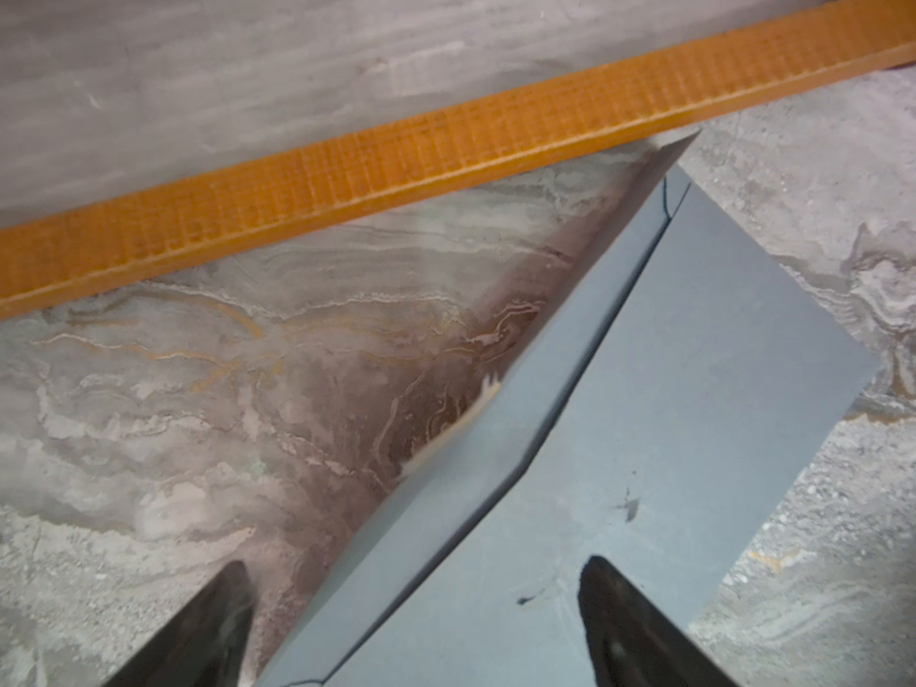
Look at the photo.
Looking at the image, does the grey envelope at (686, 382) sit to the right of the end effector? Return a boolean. true
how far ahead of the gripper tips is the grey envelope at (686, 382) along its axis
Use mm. about 59 mm
